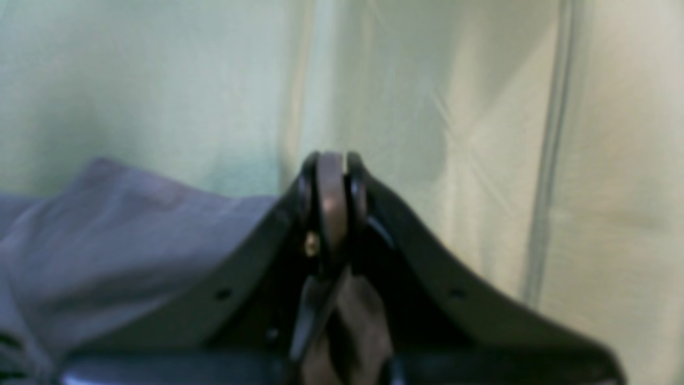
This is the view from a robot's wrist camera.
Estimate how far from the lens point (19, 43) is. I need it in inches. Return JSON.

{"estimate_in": 7.1}

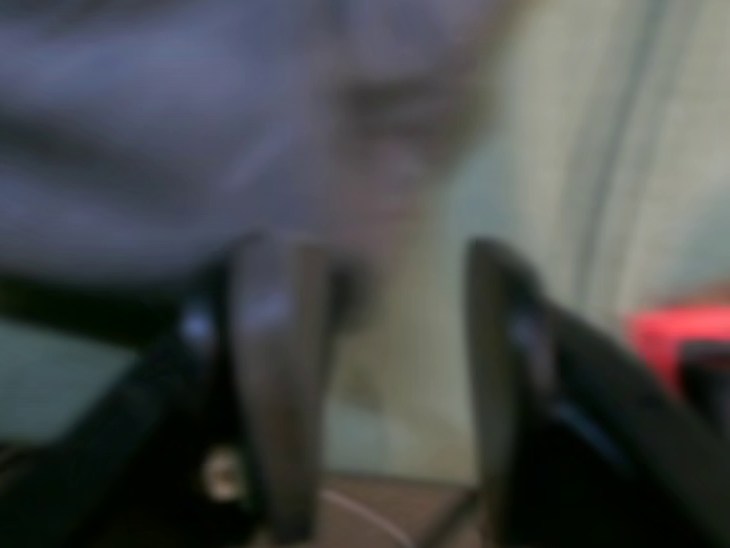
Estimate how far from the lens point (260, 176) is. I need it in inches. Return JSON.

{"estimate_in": 5.8}

